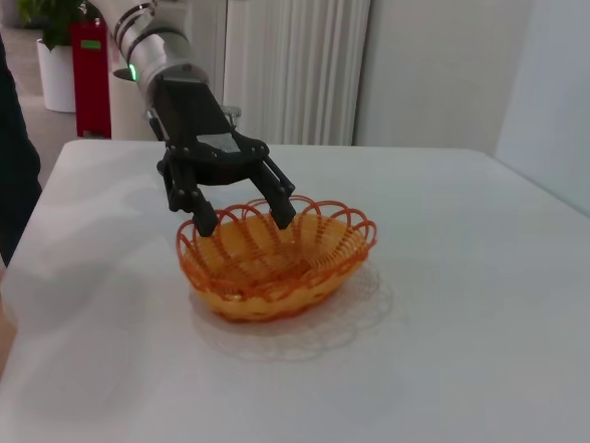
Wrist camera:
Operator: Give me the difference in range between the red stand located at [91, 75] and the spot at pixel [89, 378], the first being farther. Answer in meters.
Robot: 2.860 meters
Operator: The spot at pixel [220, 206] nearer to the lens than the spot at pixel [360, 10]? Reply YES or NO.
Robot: YES
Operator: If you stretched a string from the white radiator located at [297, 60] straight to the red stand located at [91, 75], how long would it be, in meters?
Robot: 1.967 meters
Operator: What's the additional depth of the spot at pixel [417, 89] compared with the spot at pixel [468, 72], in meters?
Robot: 0.213 meters
